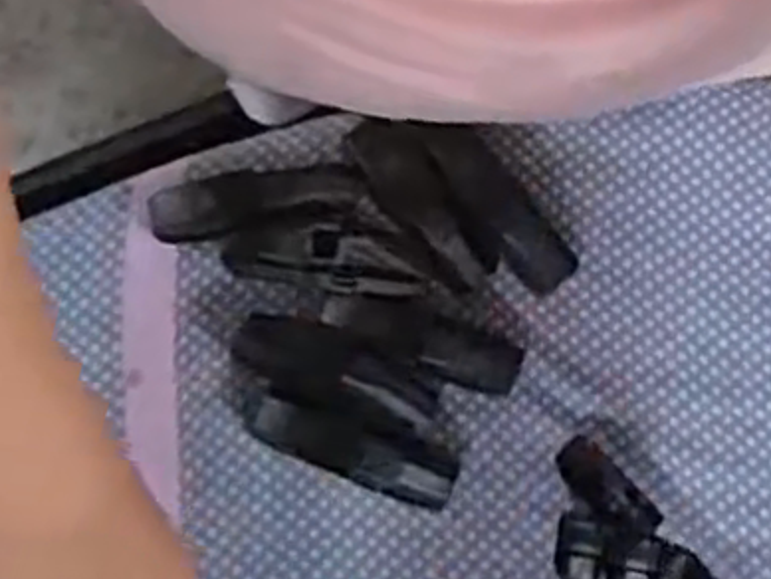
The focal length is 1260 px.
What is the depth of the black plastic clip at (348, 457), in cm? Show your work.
Opposite edges: (236, 408), (453, 488)
Real size ≈ 7.9 cm
Apparent size = √((453 − 236)² + (488 − 408)²) = 231 px
Distance = focal length × real size ÷ apparent size = 1260 × 7.9 ÷ 231 = 43.1 cm
